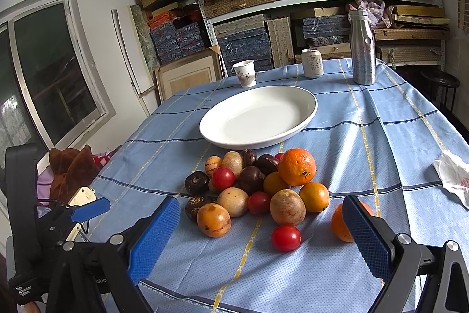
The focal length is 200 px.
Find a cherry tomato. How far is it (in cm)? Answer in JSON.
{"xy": [223, 177], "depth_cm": 26.9}
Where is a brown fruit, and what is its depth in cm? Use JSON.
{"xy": [286, 205], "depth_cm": 20.8}
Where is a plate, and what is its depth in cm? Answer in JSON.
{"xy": [261, 117], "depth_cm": 45.4}
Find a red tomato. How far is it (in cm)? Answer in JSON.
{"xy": [285, 236], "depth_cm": 18.8}
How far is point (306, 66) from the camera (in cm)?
59.7
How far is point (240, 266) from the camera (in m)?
0.188
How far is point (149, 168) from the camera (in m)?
0.402
